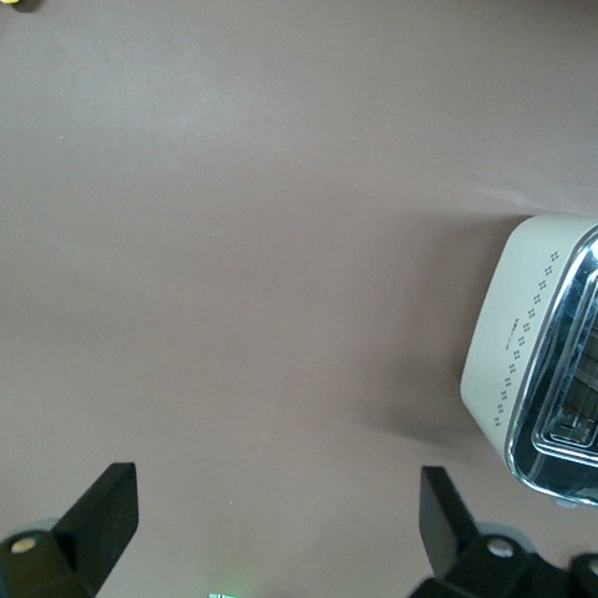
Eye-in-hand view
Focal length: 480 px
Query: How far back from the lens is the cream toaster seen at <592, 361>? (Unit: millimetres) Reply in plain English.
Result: In this image, the depth of the cream toaster seen at <592, 361> is roughly 427 mm.
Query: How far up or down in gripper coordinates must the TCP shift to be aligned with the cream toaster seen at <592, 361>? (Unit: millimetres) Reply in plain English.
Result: The up/down offset of the cream toaster seen at <592, 361> from the tool axis, in the end effector's frame, is 25 mm down.
